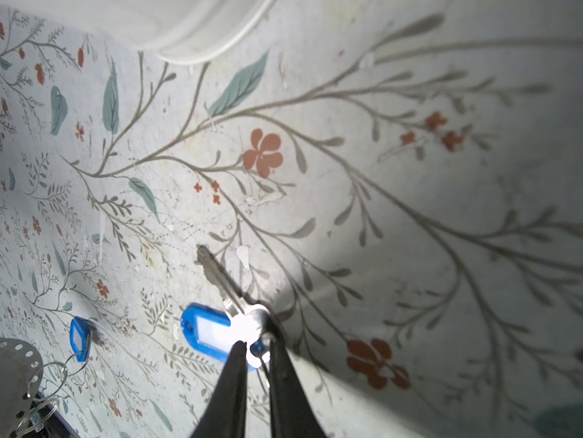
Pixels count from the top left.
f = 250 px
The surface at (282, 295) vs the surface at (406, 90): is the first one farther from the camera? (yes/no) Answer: yes
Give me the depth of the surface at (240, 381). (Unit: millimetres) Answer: I'd say 73 mm.
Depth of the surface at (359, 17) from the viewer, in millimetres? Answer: 64 mm from the camera.
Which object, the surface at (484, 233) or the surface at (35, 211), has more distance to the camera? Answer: The surface at (35, 211) is the more distant one.
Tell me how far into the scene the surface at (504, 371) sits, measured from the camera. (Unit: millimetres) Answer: 72 mm or so.
